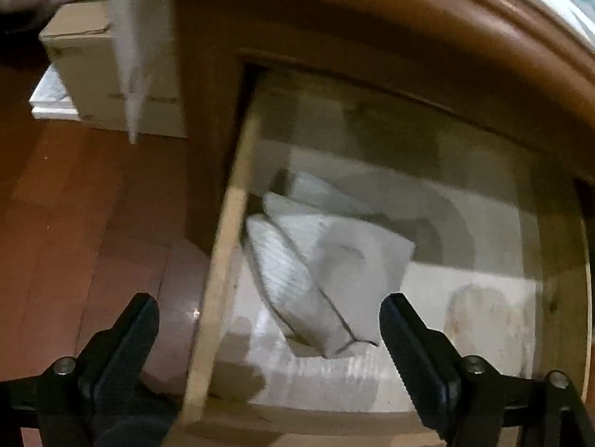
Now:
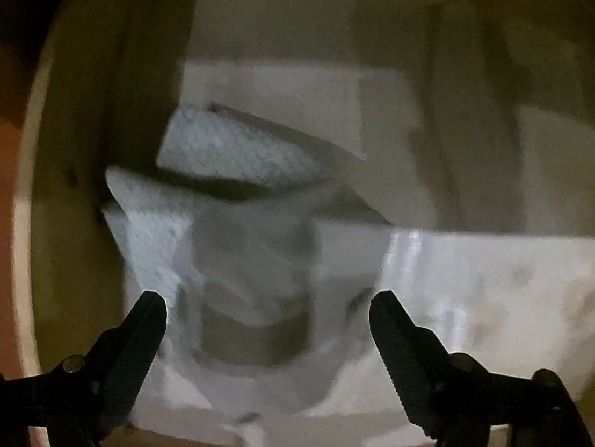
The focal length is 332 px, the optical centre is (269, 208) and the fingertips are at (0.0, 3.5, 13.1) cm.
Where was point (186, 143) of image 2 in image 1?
[308, 189]
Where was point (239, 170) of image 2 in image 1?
[339, 207]
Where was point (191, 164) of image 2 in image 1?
[313, 200]
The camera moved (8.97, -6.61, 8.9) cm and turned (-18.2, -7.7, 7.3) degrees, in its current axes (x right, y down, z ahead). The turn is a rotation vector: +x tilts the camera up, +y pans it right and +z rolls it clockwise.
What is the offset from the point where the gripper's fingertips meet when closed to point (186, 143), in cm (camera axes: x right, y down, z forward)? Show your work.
Same point in image 1: (308, 189)
Lens distortion: small
Without the rotation = (308, 189) rotated by (18.2, 7.7, -7.3) degrees = (349, 67)
Parallax in x = 349 - 186 = 163 px
Pixels from centre = 349 - 269 = 80 px
Depth = (focal length * move right - pixels from centre * move ahead) / parallax = (332 * 8.97 - 80 * 8.9) / 163 = (2978.04 - 712) / 163 = 2266.04 / 163 = 13.9 cm
Right of the camera = (x - centre x) * depth / focal length = (186 - 269) * 13.9 / 332 = -3.5 cm
Down from the camera = (y - centre y) * depth / focal length = (143 - 208) * 13.9 / 332 = -2.7 cm
Offset = (right, down, depth) - fingertips = (-3.5, -2.7, 13.9) - (0.0, 3.5, 13.1) = (-3.5, -6.2, 0.8) cm
Would the fingertips close on that exact spot? no
